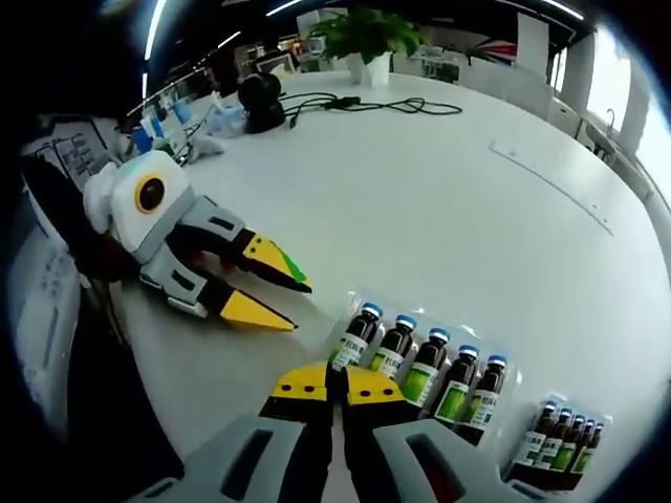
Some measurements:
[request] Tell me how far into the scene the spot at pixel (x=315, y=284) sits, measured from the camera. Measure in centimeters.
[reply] 18.3
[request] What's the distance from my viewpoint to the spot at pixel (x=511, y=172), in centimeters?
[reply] 25.0
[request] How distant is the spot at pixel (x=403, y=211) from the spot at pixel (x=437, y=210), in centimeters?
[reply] 3.8
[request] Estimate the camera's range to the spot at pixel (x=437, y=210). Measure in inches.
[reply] 8.5
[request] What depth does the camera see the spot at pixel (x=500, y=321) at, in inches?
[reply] 5.6
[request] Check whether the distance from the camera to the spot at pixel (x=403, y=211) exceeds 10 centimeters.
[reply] Yep
